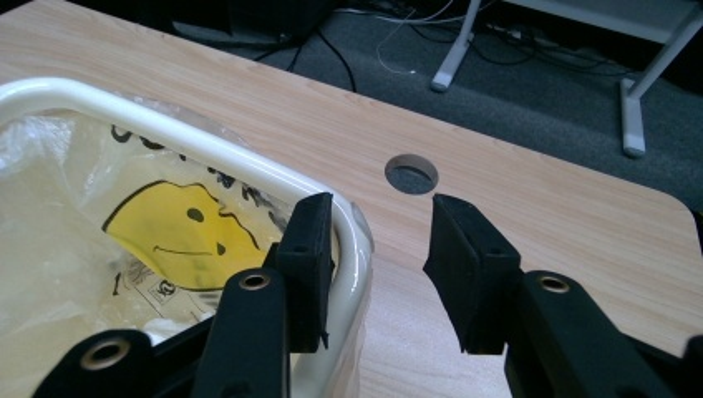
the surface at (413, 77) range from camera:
1524 mm.
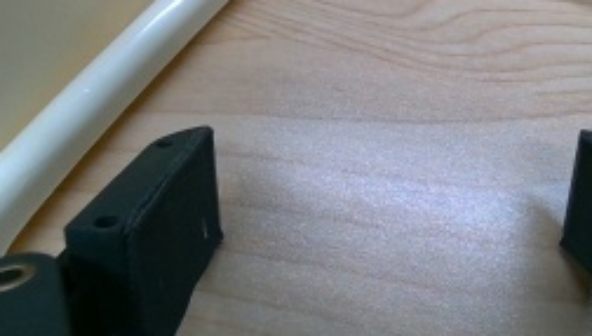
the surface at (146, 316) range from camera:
68 mm.
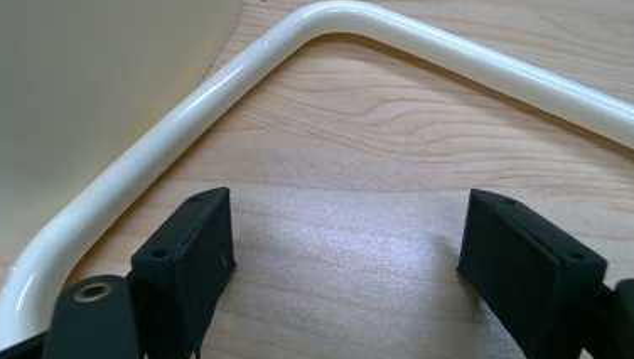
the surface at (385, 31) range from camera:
146 mm.
